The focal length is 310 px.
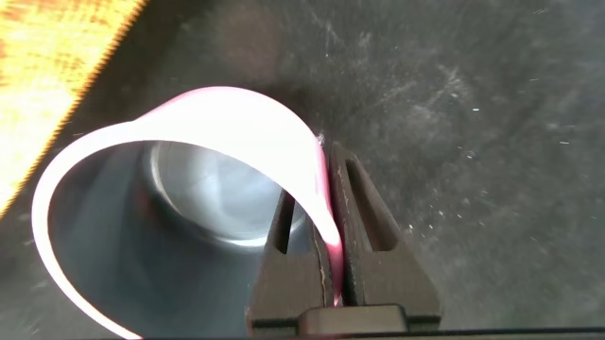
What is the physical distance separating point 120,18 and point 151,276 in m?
0.11

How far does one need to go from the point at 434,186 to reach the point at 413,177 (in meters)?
0.01

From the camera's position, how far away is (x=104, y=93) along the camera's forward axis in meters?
0.14

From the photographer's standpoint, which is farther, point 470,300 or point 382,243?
point 470,300

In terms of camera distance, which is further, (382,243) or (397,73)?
(397,73)

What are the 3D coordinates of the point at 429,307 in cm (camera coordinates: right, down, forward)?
(2.2, 2.3, 5.0)

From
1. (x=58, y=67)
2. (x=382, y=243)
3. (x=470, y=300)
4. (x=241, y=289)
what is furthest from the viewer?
(x=470, y=300)

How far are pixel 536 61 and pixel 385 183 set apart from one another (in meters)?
0.09

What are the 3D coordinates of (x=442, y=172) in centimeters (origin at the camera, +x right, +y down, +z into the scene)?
(7.4, 0.2, 15.4)

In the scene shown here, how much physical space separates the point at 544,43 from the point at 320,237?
0.478 ft

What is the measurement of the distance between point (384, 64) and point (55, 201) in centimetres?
12.8

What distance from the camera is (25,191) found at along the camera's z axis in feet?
0.52

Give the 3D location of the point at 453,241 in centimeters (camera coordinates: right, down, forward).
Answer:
(8.6, 4.0, 16.7)

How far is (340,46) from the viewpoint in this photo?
13.3 centimetres

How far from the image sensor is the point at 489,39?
134mm

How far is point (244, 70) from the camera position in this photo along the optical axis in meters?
0.14

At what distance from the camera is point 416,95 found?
0.14m

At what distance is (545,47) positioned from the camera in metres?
0.14

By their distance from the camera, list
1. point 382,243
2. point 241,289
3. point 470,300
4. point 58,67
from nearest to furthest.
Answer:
point 382,243 → point 241,289 → point 58,67 → point 470,300

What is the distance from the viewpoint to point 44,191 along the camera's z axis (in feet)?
0.22

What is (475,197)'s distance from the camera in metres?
0.16

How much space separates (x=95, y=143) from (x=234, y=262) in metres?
0.07

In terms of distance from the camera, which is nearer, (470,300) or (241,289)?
(241,289)
